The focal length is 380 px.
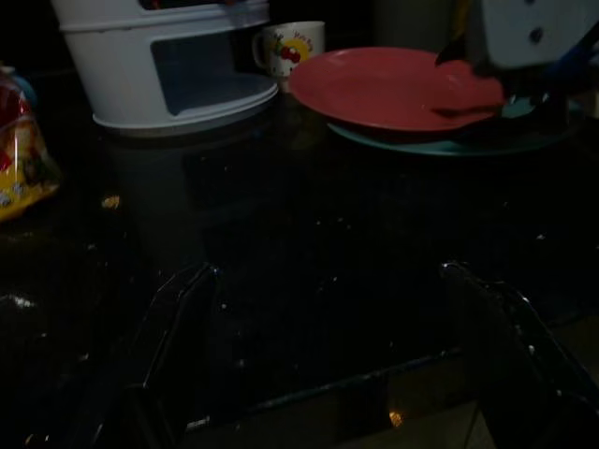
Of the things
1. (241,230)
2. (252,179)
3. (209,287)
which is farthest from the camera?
(252,179)

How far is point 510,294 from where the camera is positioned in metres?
0.085

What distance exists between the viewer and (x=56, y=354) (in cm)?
17.1

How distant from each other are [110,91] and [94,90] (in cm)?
2.8

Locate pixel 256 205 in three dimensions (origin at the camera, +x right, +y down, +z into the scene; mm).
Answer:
(-35, -10, 273)

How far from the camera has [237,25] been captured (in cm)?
40.3

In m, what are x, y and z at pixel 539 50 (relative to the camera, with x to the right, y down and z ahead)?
(0.119, -0.085, 0.194)

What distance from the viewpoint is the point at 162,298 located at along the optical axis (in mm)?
85

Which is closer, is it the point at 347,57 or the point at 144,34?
the point at 144,34

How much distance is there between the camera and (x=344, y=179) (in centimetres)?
29.4

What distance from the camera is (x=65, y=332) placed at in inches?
7.18

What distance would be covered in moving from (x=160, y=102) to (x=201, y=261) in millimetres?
250

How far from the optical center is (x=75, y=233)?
0.260 meters

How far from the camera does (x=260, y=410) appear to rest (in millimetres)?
142

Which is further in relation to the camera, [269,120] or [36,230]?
[269,120]

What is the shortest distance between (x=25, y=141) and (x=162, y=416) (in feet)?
1.000

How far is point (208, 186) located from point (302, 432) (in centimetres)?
20.6

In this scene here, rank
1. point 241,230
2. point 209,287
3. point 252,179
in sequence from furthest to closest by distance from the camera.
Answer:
point 252,179 → point 241,230 → point 209,287

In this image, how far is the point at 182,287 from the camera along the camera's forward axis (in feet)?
0.289

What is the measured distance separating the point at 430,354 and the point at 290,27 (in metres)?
0.457

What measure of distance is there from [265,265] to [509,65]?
16.6 centimetres

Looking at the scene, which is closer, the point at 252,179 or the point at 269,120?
the point at 252,179

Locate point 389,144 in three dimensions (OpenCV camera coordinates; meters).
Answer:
(0.070, -0.062, 0.317)
